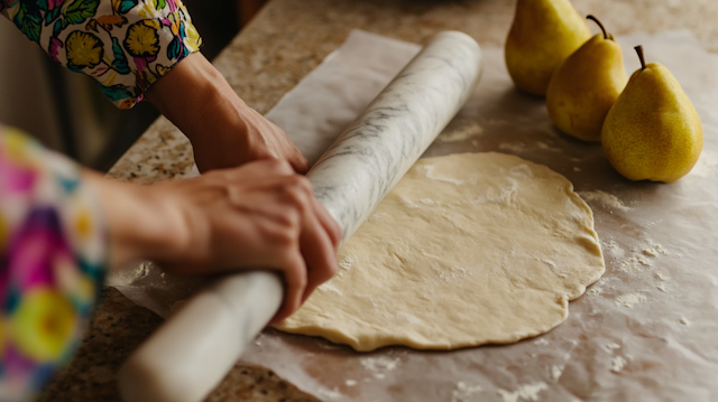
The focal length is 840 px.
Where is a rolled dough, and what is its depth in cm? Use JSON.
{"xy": [459, 260], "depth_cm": 60.2}
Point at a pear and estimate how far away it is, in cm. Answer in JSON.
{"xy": [652, 127], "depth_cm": 64.8}
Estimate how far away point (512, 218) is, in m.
0.64
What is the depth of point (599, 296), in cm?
58.3
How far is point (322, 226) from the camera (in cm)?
51.0
